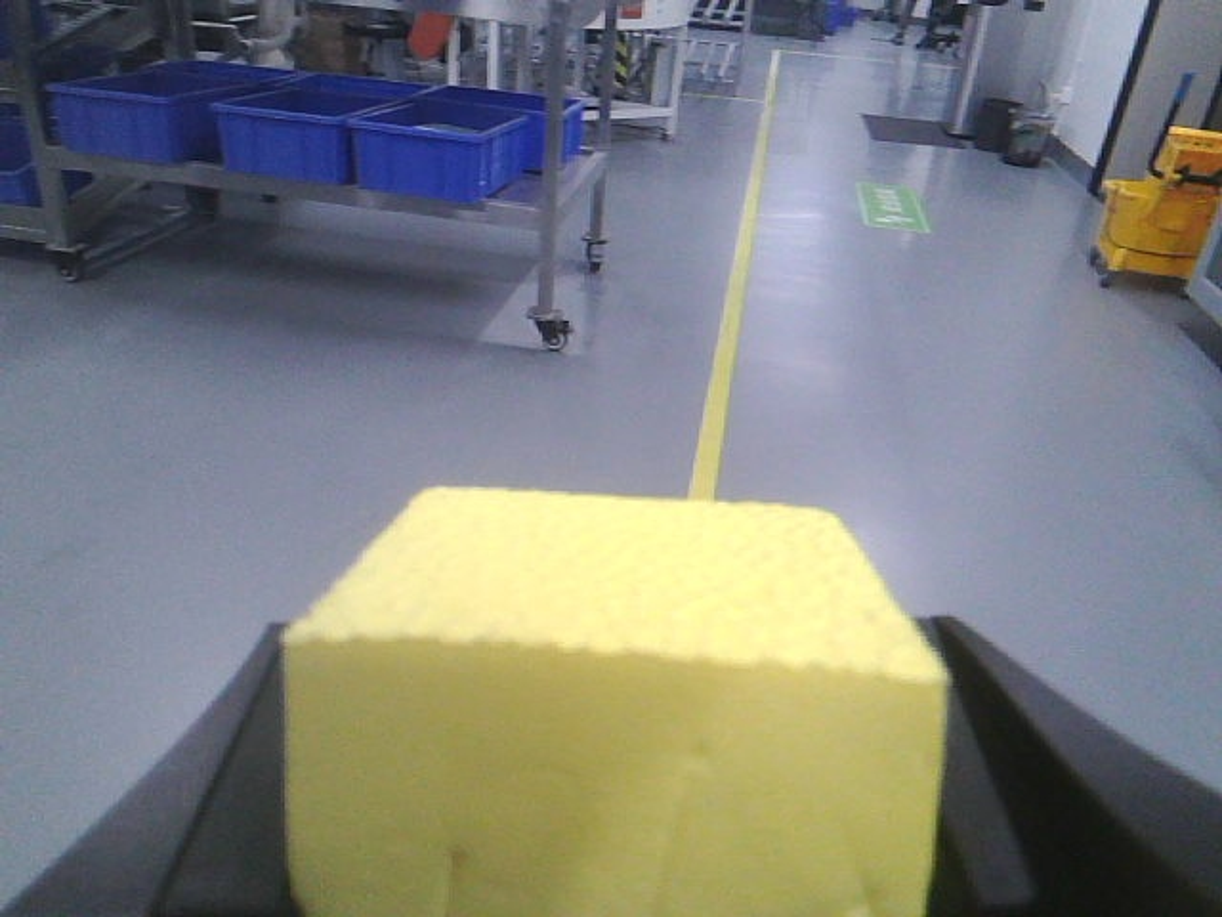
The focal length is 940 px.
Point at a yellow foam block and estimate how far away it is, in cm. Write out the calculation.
Location: (611, 709)
Endpoints: (287, 702), (946, 702)
Apparent span = 946 − 287 = 659 px
Physical span ≈ 5.1 cm
Distance from the camera = focal length × physical span / apparent span = 940 × 5.1 / 659 = 7.3 cm
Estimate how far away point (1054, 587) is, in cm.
183.8
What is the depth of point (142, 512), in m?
1.810
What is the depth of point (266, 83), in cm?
274.6
